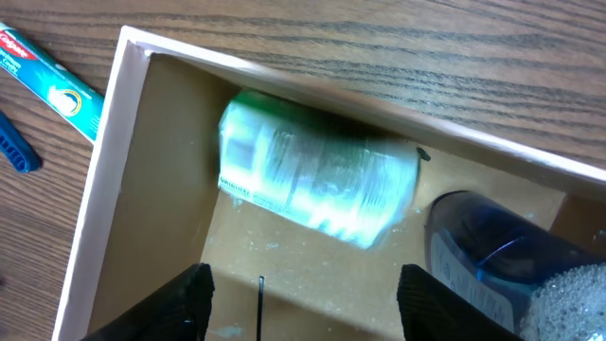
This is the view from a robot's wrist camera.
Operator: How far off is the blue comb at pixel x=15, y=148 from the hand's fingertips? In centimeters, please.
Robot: 21.0 cm
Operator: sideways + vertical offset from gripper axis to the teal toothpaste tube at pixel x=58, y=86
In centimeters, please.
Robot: Left by 13.9 cm / up by 4.2 cm
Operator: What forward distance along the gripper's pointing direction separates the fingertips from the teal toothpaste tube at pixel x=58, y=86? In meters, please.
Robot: 0.106 m
